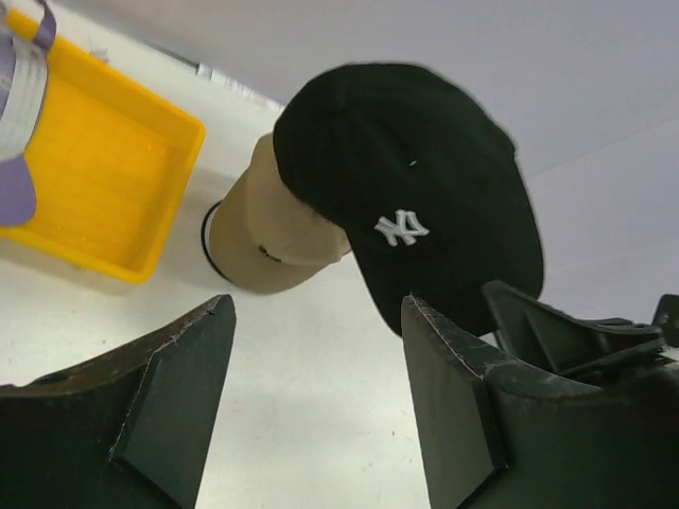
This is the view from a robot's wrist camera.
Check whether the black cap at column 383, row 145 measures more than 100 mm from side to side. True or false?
true
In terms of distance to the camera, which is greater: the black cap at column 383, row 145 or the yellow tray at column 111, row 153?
the yellow tray
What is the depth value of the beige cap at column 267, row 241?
0.493 m
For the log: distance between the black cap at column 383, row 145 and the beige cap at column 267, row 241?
0.230 m
